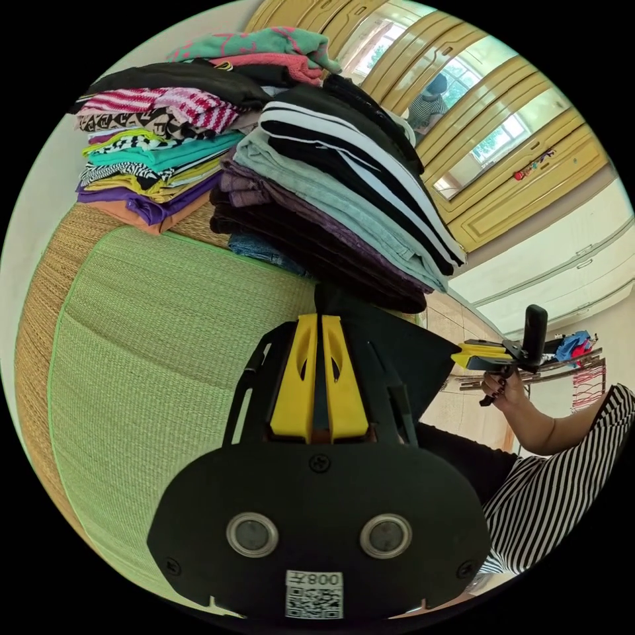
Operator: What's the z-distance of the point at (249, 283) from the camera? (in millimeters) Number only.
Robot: 327
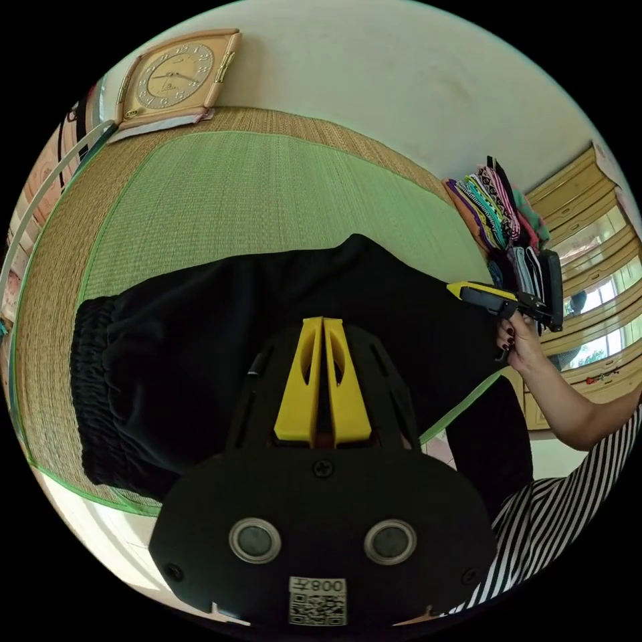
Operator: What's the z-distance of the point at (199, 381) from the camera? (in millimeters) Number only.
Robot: 191
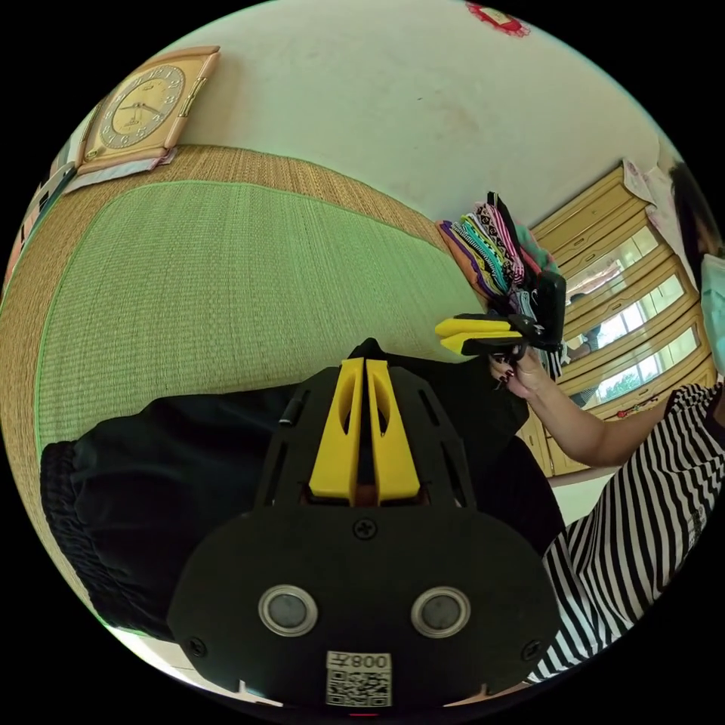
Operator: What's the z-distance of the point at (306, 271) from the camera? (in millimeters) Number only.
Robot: 416
